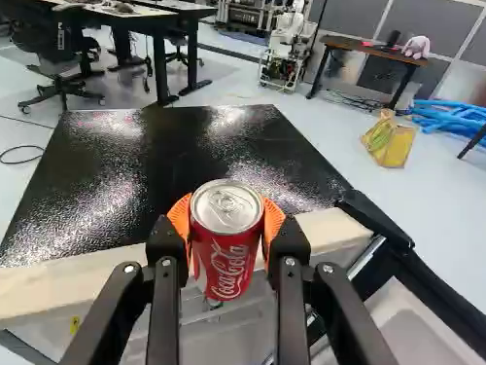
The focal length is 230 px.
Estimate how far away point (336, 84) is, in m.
3.038
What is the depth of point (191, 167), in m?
0.377
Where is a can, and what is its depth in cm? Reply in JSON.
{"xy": [225, 206], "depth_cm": 17.3}
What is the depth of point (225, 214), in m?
0.167
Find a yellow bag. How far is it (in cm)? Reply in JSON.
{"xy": [387, 141], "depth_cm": 183.4}
